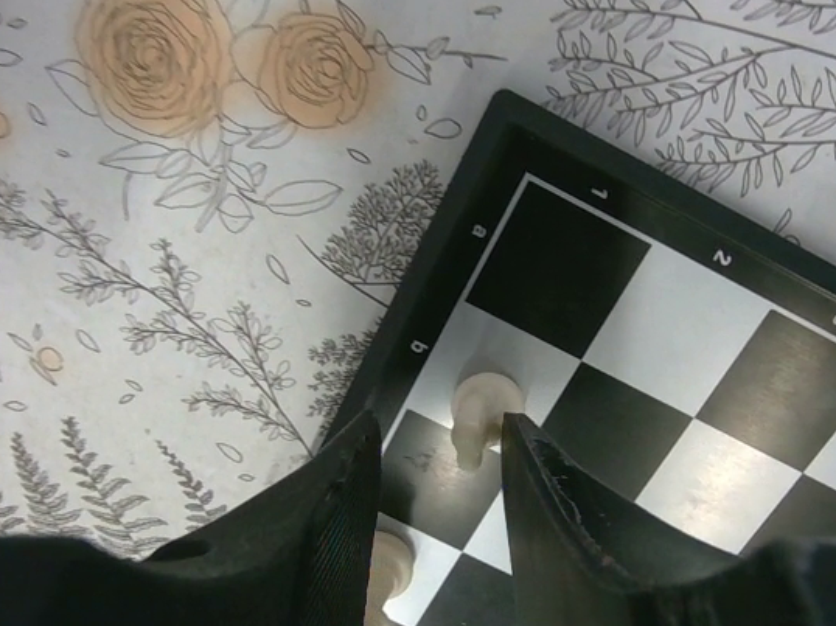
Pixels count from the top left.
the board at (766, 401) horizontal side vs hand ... right
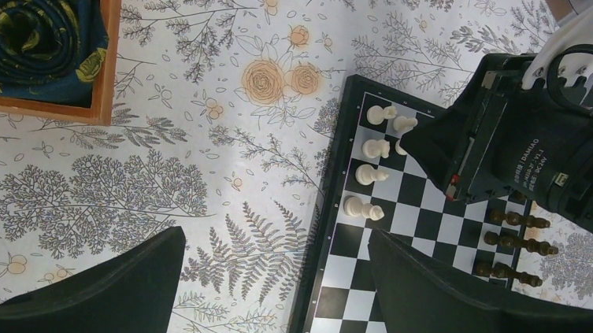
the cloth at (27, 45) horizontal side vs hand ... left
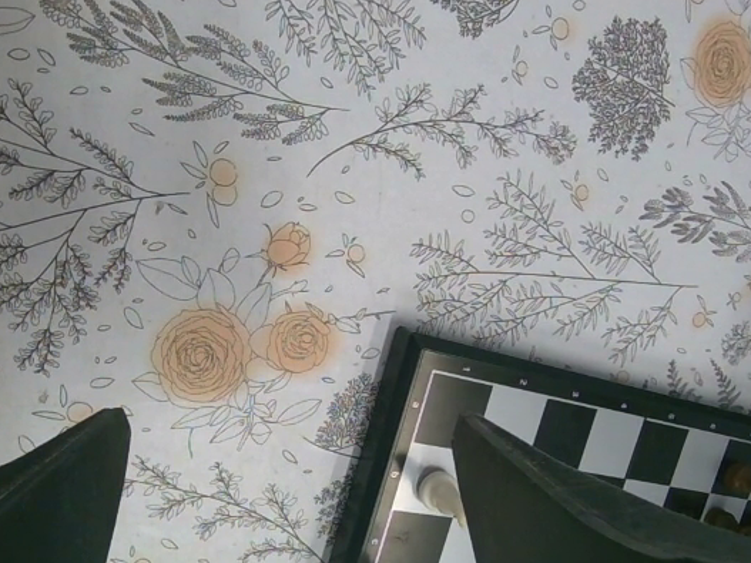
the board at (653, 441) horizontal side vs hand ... right
